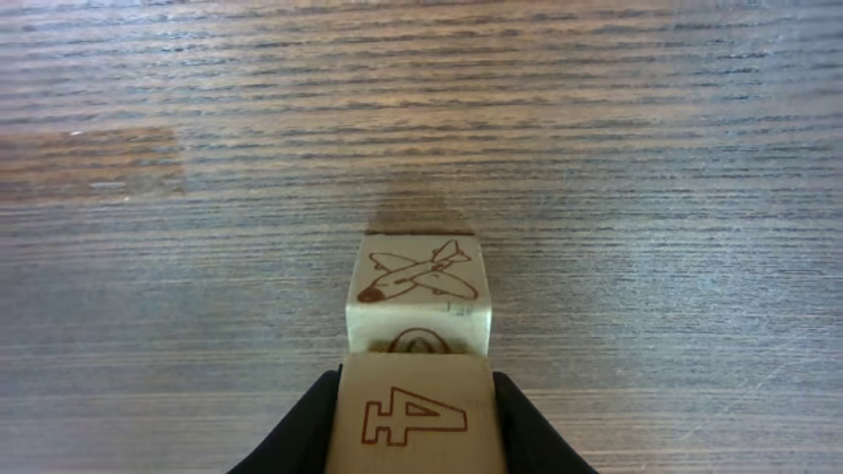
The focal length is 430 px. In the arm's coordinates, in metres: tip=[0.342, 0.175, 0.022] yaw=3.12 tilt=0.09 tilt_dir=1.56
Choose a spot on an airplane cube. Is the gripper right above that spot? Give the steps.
Airplane cube: at (419, 303)
Spot straight below the gripper: (417, 299)
Error right in the image ≈ 0.001 m
Error up in the image ≈ 0.021 m
Image right, in the arm's axes = (cos(yaw), sin(yaw)) = (cos(3.12), sin(3.12)) = (-1.000, 0.022)
Image up, in the arm's axes = (-sin(yaw), cos(yaw)) = (-0.022, -1.000)
Move = error right * image right + error up * image up = 0.001 * (-1.000, 0.022) + 0.021 * (-0.022, -1.000) = (-0.001, -0.021) m
Target = tip + move = (0.342, 0.175) + (-0.001, -0.021) = (0.341, 0.154) m
Length of the move = sqrt((-0.001)^2 + (-0.021)^2) = 0.021 m
Lined up (within 0.02 m)? 0.021 >= 0.02, so no
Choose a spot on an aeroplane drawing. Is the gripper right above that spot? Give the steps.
Aeroplane drawing: at (411, 274)
Spot straight below the gripper: (417, 299)
Error right in the image ≈ -0.001 m
Error up in the image ≈ 0.022 m
Image right, in the arm's axes = (cos(yaw), sin(yaw)) = (cos(3.12), sin(3.12)) = (-1.000, 0.022)
Image up, in the arm's axes = (-sin(yaw), cos(yaw)) = (-0.022, -1.000)
Move = error right * image right + error up * image up = -0.001 * (-1.000, 0.022) + 0.022 * (-0.022, -1.000) = (0.001, -0.022) m
Target = tip + move = (0.342, 0.175) + (0.001, -0.022) = (0.343, 0.153) m
Length of the move = sqrt(0.001^2 + (-0.022)^2) = 0.022 m
Lined up (within 0.02 m)? 0.022 >= 0.02, so no
